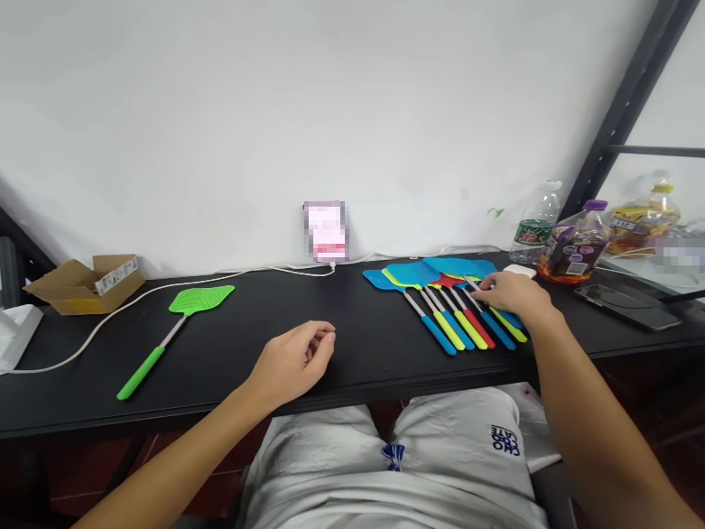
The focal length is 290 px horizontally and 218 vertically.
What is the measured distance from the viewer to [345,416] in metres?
0.474

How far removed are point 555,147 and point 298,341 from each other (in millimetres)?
708

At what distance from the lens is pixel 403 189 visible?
0.648m

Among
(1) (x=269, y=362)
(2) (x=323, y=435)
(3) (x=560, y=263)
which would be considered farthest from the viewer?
(3) (x=560, y=263)

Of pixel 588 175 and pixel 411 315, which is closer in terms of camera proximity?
pixel 411 315

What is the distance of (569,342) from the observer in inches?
13.05

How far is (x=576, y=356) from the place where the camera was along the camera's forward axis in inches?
12.63

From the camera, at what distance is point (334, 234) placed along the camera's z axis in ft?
2.058

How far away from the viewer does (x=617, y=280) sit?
82.1 centimetres

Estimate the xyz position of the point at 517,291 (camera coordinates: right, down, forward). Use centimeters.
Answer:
(22.3, 4.9, 38.0)

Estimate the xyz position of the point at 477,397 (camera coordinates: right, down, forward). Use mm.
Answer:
(220, 308, 491)

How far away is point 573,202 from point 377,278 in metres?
0.522

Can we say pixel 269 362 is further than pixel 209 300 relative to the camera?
No

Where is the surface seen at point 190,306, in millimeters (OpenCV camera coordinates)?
(-295, 102, 532)

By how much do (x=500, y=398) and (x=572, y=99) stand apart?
74.1 centimetres

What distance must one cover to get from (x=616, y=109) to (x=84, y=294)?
1.055 m

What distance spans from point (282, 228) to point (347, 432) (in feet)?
1.679

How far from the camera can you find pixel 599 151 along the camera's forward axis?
576 millimetres

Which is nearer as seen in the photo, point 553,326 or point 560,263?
point 553,326

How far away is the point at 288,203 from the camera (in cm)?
63.1

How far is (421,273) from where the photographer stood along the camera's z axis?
594 millimetres

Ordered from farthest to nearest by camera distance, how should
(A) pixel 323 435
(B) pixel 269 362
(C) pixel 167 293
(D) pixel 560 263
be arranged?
(C) pixel 167 293, (D) pixel 560 263, (A) pixel 323 435, (B) pixel 269 362

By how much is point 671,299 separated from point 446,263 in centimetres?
40.2
